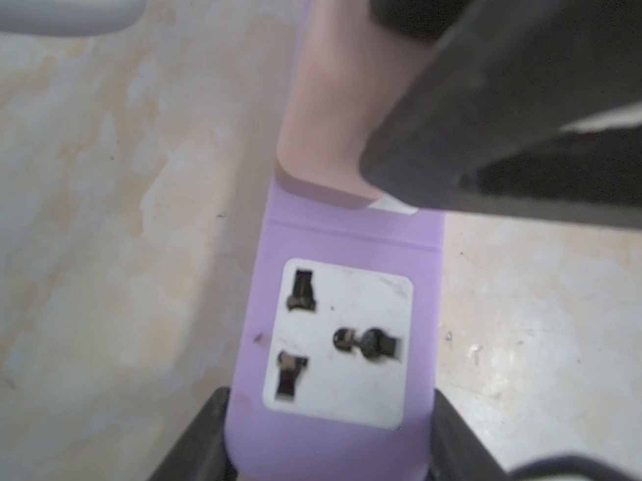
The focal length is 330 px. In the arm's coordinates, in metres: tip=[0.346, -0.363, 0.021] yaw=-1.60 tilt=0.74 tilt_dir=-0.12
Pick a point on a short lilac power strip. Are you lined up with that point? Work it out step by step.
Short lilac power strip: at (311, 432)
Going straight down, the gripper lands at: (311, 385)
Offset right in the picture ≈ -0.003 m
Offset up in the picture ≈ -0.002 m
Picture right, in the arm's axes = (cos(yaw), sin(yaw)) = (cos(-1.60), sin(-1.60)) = (-0.029, -1.000)
Picture up, in the arm's axes = (-sin(yaw), cos(yaw)) = (1.000, -0.029)
Move = offset right × picture right + offset up × picture up = -0.003 × (-0.029, -1.000) + (-0.002) × (1.000, -0.029) = (-0.002, 0.003) m
Goal = tip + move = (0.346, -0.363) + (-0.002, 0.003) = (0.344, -0.360) m
Distance to move = √((-0.002)² + 0.003²) = 0.004 m
Lined up (within 0.02 m)? 0.004 < 0.02, so yes
